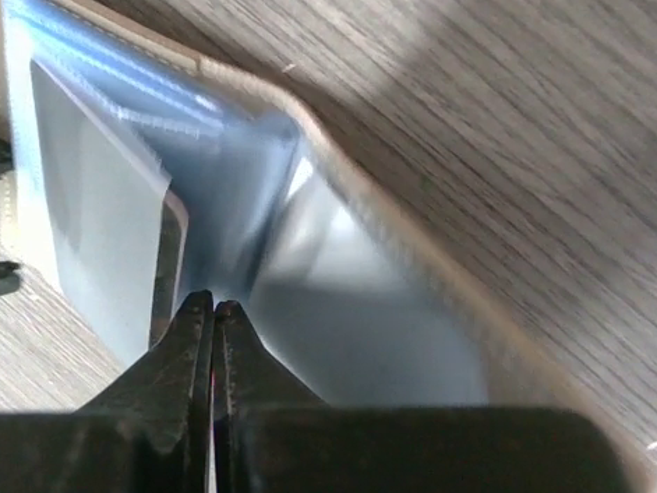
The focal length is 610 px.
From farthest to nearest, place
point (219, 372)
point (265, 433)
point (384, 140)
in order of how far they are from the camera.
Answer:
point (384, 140) → point (219, 372) → point (265, 433)

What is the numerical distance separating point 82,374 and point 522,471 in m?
0.219

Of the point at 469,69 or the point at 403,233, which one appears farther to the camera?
the point at 403,233

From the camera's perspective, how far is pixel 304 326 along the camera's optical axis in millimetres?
143

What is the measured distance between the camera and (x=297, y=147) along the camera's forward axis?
120 millimetres

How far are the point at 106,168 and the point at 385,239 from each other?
64 millimetres

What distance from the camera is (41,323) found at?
0.697 feet

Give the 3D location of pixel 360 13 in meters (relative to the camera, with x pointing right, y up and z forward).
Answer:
(0.005, 0.040, 0.104)

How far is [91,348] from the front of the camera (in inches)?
8.17

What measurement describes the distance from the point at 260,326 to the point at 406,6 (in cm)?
8.0

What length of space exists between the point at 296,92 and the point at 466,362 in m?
0.067

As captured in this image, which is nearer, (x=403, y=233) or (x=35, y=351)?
(x=403, y=233)

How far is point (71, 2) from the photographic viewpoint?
11.9 cm

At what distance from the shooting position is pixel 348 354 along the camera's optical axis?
0.143 metres

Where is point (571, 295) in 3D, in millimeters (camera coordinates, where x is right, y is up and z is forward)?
(45, -9, 122)

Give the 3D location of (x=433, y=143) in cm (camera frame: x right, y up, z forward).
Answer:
(1.8, 1.9, 11.4)

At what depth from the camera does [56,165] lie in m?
0.141

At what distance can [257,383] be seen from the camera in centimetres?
9.0

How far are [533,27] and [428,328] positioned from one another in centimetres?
6.3

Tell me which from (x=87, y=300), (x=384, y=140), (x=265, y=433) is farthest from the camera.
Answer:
(x=87, y=300)

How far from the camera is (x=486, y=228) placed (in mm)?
120

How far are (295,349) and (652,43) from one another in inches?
3.68
